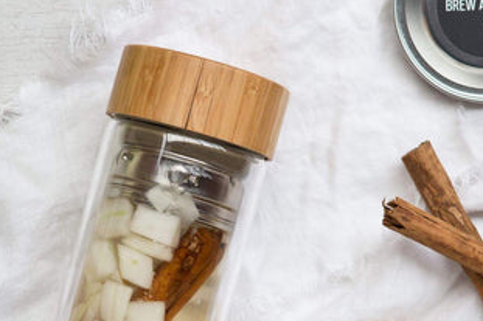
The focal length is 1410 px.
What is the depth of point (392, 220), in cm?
54.1
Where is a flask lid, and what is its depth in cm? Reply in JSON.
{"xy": [199, 98], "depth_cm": 50.3}
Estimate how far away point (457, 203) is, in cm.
55.1
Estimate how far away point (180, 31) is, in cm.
55.9
